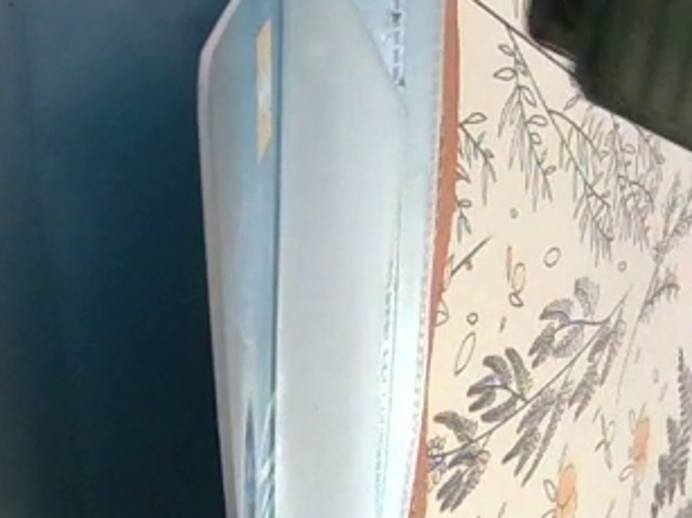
the point at (395, 82) camera depth (cm)	13
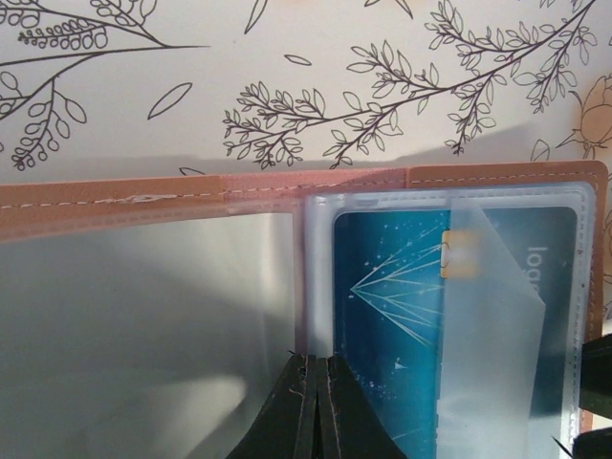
the point at (426, 200) camera depth (cm)	9
